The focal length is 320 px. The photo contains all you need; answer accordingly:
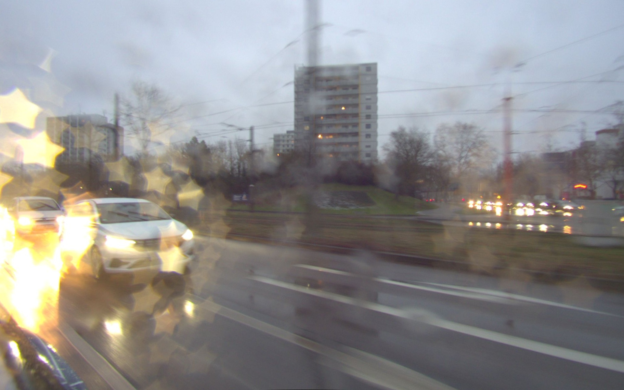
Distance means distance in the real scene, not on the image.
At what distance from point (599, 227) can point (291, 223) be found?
48.3 ft

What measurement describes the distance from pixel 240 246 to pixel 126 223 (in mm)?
3820

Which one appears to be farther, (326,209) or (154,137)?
(326,209)

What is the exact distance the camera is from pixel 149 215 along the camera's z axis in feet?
25.9

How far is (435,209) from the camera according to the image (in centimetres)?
5205

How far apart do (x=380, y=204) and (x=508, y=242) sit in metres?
39.0

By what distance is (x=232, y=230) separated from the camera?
14.6m

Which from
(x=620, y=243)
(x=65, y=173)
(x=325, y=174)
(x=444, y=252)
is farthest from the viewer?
(x=325, y=174)

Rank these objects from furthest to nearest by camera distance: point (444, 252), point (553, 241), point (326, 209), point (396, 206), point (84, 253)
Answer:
point (396, 206), point (326, 209), point (553, 241), point (444, 252), point (84, 253)

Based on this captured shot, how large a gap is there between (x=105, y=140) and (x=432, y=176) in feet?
141

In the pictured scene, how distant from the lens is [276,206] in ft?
163

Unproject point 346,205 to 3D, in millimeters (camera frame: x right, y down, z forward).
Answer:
(5893, 1702, 48020)

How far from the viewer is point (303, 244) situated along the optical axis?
9.58m

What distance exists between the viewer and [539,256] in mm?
7353

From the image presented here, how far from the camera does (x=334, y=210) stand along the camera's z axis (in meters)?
45.2

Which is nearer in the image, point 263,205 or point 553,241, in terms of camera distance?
point 553,241

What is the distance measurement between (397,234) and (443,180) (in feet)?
217

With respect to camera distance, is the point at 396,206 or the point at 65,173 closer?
the point at 65,173

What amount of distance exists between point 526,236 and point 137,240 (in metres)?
14.8

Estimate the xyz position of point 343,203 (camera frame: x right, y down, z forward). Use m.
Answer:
(5.44, 1.43, 49.10)

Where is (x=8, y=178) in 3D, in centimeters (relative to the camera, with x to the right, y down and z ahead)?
(-5520, -280, 5988)

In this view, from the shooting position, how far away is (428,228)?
1755 centimetres

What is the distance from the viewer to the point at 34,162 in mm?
39391
